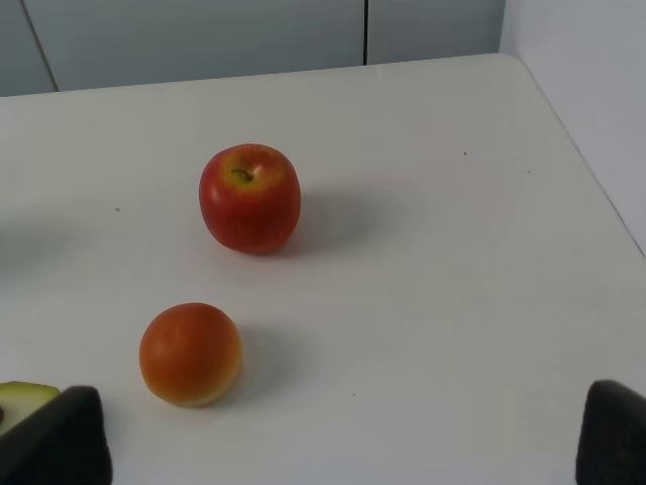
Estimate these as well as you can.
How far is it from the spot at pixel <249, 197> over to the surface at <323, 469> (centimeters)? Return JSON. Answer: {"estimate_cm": 19.4}
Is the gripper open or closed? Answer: The gripper is open, with its two dark fingers far apart.
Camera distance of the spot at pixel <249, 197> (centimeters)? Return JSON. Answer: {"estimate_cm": 44.6}
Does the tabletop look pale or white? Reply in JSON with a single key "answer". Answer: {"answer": "yes"}
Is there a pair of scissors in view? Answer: No, there are no scissors in view.
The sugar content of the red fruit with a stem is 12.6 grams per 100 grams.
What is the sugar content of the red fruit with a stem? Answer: 12.6 grams per 100 grams
